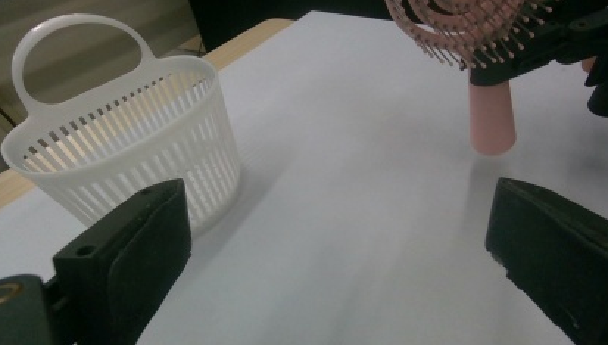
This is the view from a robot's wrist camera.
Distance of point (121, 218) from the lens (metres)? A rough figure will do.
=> Close to 0.07m.
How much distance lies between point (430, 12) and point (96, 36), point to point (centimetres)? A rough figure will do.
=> Approximately 154cm.
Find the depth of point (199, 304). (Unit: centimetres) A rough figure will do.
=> 21cm from the camera.
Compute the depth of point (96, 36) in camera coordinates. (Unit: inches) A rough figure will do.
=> Somewhere near 51in.
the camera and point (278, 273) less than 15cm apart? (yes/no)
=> no
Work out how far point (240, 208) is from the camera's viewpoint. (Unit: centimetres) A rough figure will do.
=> Around 26cm.
